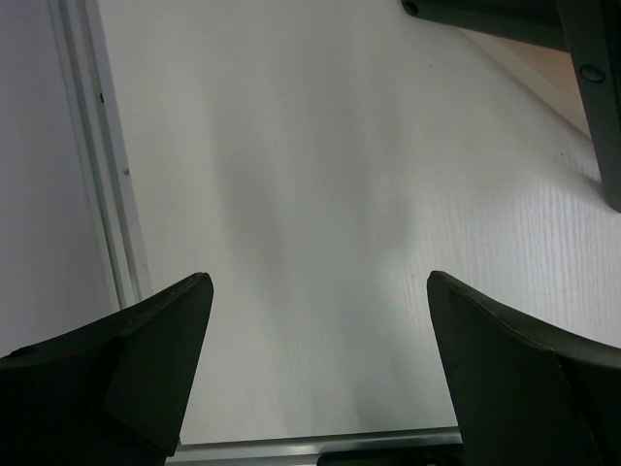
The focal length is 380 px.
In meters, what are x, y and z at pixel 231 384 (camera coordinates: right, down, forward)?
(-0.077, 0.139, 0.346)

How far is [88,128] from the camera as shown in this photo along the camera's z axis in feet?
1.21

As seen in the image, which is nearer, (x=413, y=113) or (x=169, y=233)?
(x=413, y=113)

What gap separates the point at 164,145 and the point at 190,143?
25mm

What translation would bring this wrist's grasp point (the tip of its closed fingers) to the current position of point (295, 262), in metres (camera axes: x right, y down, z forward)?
(-0.018, 0.006, 0.179)

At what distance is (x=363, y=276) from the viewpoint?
1.054 feet

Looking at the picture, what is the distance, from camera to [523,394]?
0.08m

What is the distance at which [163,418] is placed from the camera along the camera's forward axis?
10.6 centimetres

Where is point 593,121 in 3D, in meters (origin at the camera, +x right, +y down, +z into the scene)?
(0.160, -0.064, 0.216)

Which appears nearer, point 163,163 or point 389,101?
point 389,101

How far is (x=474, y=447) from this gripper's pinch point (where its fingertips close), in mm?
74

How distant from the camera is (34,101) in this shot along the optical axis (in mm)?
341

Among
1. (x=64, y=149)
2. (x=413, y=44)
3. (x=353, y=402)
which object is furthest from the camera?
(x=64, y=149)

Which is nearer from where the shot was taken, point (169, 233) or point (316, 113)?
point (316, 113)

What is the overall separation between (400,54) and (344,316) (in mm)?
219

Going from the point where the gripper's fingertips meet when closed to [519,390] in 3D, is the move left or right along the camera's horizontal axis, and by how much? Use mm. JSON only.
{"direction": "right", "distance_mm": 43}

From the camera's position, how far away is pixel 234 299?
338mm

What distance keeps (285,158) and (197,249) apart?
0.369 feet

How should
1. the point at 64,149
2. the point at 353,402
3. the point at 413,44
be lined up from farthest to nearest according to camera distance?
the point at 64,149 → the point at 353,402 → the point at 413,44

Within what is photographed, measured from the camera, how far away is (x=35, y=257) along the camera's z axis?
327 millimetres

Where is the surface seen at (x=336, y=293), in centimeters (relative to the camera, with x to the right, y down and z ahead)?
(1.8, 5.1, 32.6)

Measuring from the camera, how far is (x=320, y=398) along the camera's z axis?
0.34 meters

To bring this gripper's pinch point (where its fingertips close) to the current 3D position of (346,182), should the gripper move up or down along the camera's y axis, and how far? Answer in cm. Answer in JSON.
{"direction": "up", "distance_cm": 6.2}

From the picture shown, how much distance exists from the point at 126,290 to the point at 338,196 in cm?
22.8

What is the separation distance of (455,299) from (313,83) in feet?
0.81

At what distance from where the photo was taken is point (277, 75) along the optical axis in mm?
315

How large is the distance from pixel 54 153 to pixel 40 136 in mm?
19
